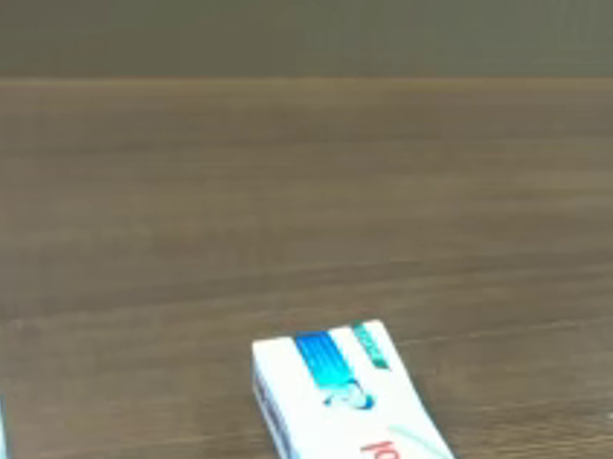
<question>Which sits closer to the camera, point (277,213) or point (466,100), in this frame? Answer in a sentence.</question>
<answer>The nearer one is point (277,213).</answer>
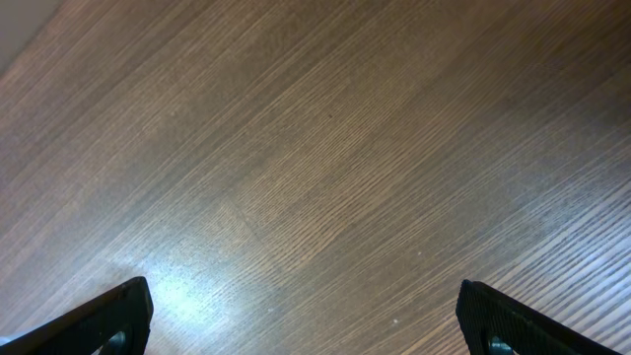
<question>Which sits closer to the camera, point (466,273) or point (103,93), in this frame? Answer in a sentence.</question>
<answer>The nearer one is point (466,273).</answer>
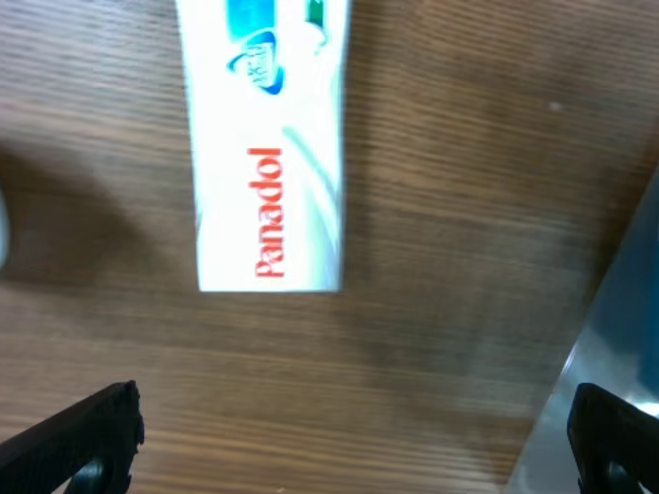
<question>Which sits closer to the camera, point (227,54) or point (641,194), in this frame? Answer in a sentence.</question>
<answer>The nearer one is point (227,54).</answer>
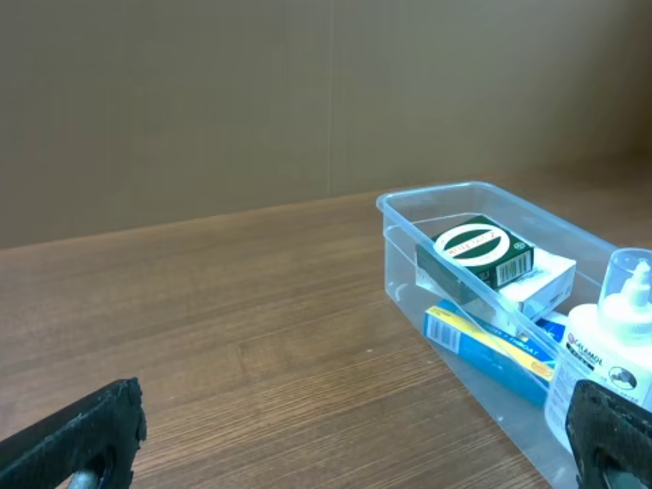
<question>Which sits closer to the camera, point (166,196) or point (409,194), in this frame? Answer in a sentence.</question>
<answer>The nearer one is point (409,194).</answer>
